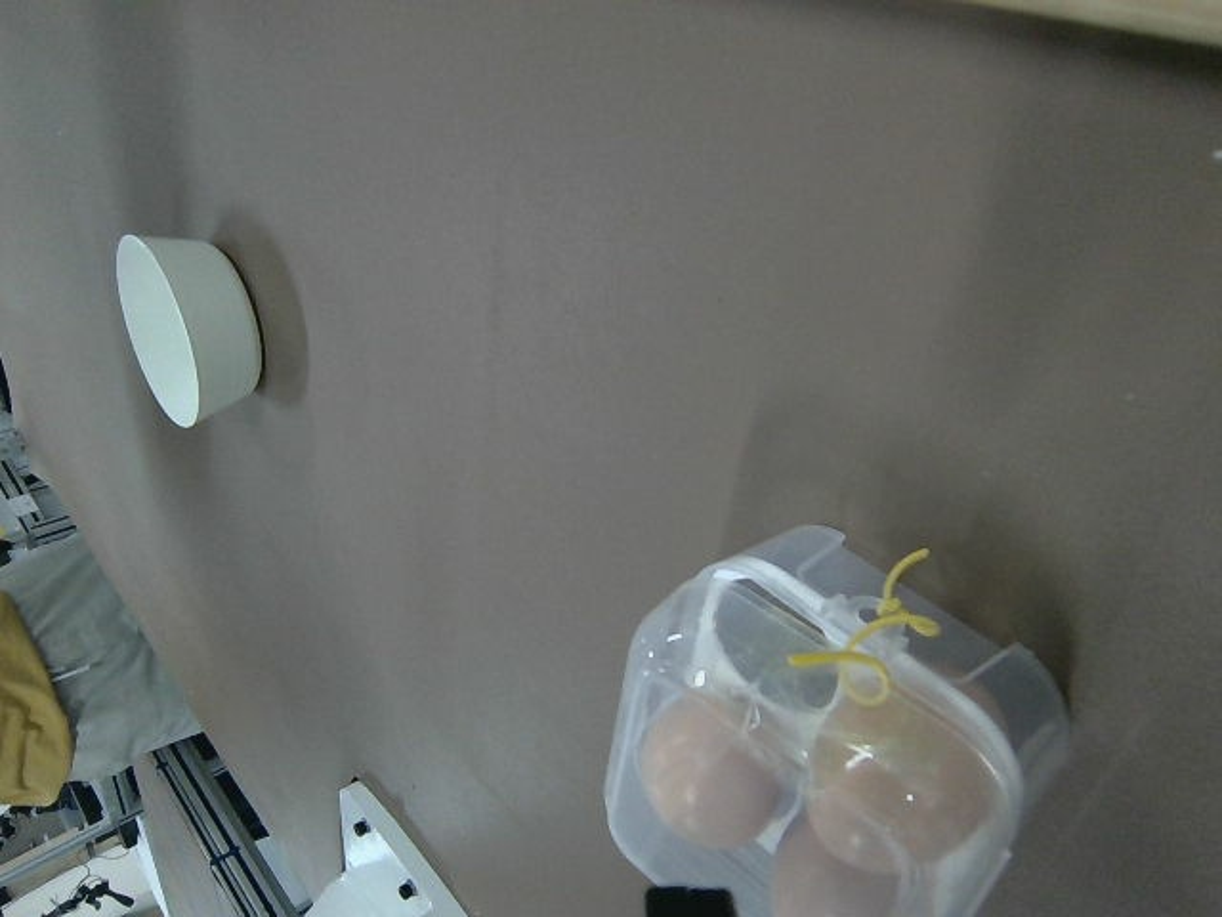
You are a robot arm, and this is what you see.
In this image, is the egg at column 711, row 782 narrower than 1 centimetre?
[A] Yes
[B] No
B

